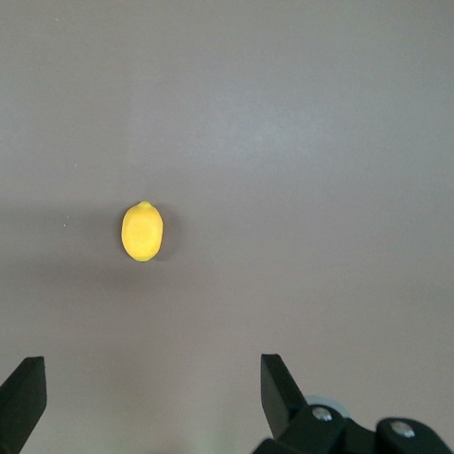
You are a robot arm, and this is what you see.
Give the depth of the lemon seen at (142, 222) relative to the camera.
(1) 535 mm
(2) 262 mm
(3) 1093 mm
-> 1
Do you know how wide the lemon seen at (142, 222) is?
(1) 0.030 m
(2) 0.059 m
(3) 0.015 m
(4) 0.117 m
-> 2
